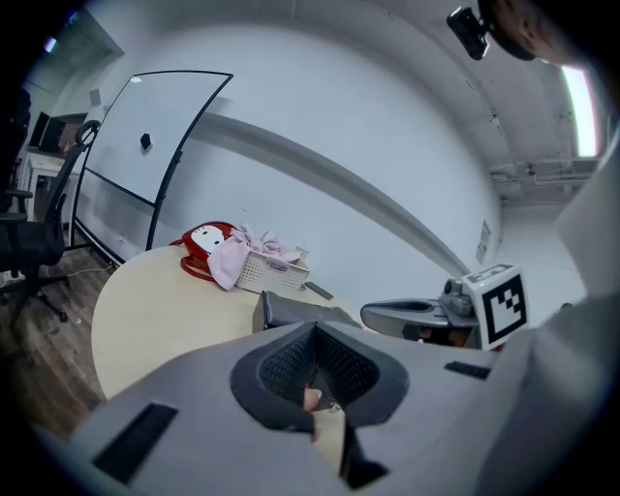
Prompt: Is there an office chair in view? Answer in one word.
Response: Yes

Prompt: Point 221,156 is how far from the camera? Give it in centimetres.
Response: About 80.8cm

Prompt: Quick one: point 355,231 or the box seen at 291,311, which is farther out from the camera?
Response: Point 355,231

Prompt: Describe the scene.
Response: A wide-angle view shows a room with white walls and a pale table with a rounded edge, holding a red and white bag and a light-colored basket with pink fabric draped over it. A whiteboard stands by the wall, with a black office chair to its left. Grey gripper parts fill the foreground, and a white block with a black square marker is on the right.

